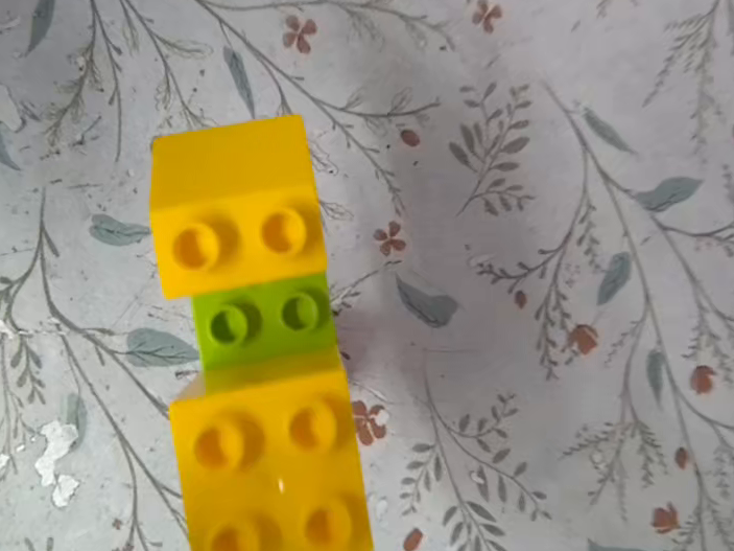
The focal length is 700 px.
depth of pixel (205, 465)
0.120 m
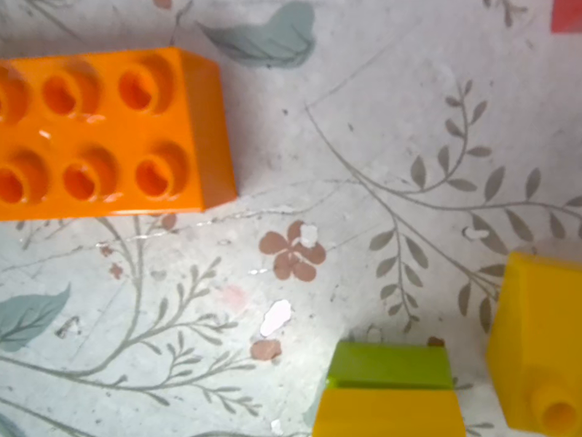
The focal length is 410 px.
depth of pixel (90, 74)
0.101 m
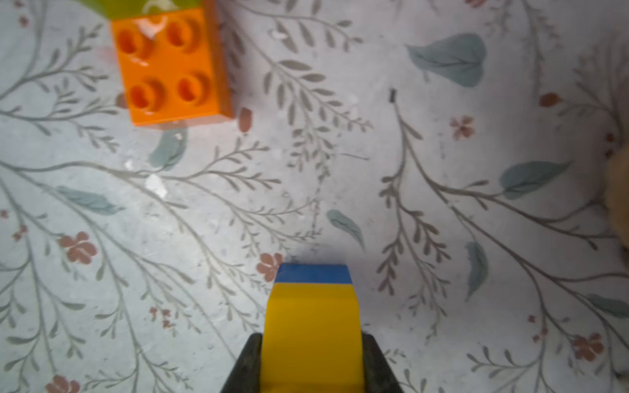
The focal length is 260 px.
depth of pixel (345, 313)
0.089 m
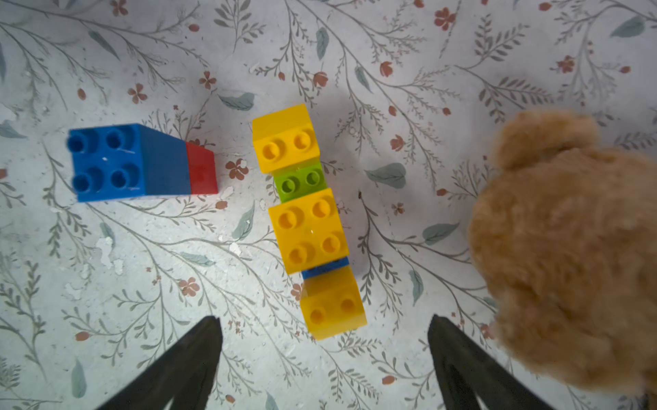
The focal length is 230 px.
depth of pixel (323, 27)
0.182 m
